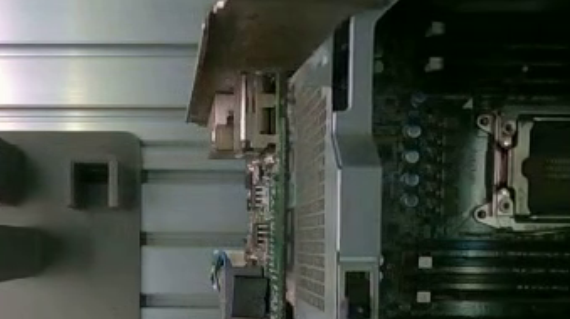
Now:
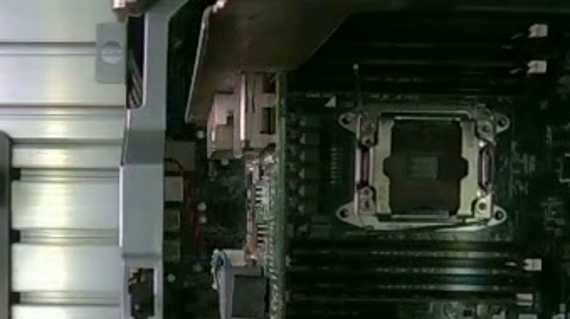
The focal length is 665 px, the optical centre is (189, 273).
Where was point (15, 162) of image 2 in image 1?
[146, 164]
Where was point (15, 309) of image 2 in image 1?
[145, 312]
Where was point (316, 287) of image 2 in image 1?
[451, 289]
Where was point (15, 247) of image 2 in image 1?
[145, 250]
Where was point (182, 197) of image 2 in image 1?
hidden
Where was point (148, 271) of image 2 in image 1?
[365, 275]
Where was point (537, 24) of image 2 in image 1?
out of view
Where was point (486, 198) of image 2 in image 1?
out of view
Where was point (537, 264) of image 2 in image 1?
out of view
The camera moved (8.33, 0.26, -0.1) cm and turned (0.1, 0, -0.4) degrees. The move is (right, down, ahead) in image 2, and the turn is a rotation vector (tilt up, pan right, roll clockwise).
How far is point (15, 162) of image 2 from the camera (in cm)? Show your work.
Match in image 1: (146, 164)
Lens distortion: small
With the camera's turn undone = (146, 164) rotated by (-0.1, 0, 0.4) degrees = (147, 165)
Shift in x = 147 - 15 = 132 px
Pixels from centre = 147 - 189 = -42 px
Depth = (focal length * move right - pixels from centre * move ahead) / shift = (665 * 8.33 - (-42) * (-0.1)) / 132 = (5539.45 - 4.2) / 132 = 5535.25 / 132 = 41.9 cm
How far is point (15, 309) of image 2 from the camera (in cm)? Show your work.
Match in image 1: (145, 312)
Lens distortion: small
With the camera's turn undone = (145, 312) rotated by (-0.1, 0, 0.4) degrees = (145, 313)
Shift in x = 145 - 15 = 130 px
Pixels from centre = 145 - 189 = -44 px
Depth = (focal length * move right - pixels from centre * move ahead) / shift = (665 * 8.33 - (-44) * (-0.1)) / 130 = (5539.45 - 4.4) / 130 = 5535.05 / 130 = 42.6 cm
